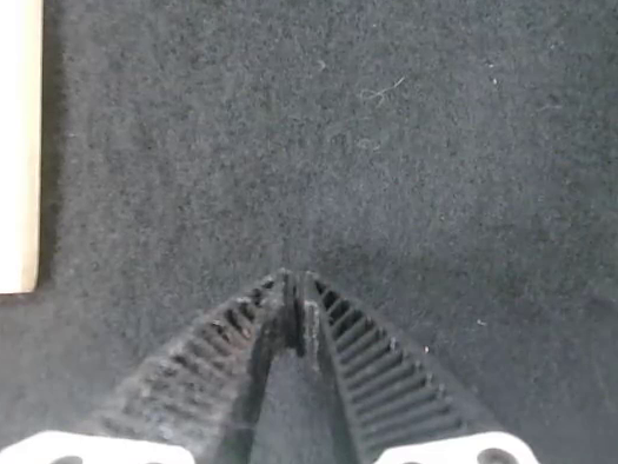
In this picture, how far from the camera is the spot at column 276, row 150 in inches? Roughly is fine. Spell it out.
Six inches.

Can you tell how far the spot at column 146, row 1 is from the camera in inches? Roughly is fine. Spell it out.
Six inches.

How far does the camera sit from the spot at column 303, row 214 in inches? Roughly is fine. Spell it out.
Six inches.

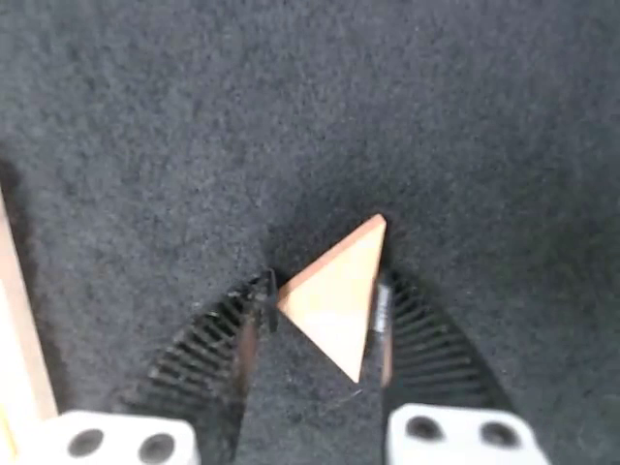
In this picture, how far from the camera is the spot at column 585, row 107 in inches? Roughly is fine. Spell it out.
Four inches.

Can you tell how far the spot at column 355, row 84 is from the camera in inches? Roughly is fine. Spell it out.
Four inches.

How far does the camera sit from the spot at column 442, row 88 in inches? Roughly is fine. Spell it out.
Four inches.

